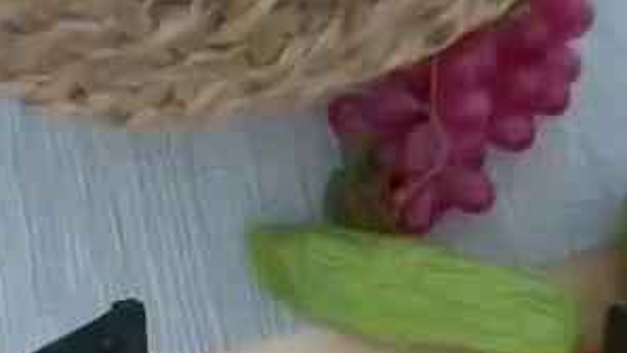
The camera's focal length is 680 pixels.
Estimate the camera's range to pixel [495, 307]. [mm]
228 mm.
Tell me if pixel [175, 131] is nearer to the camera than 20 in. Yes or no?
Yes.
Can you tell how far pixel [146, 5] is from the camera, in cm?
13.9 cm.
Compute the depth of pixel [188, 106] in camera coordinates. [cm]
20.0 cm.
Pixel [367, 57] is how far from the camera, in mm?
193 mm.
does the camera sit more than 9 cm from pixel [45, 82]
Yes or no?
Yes.
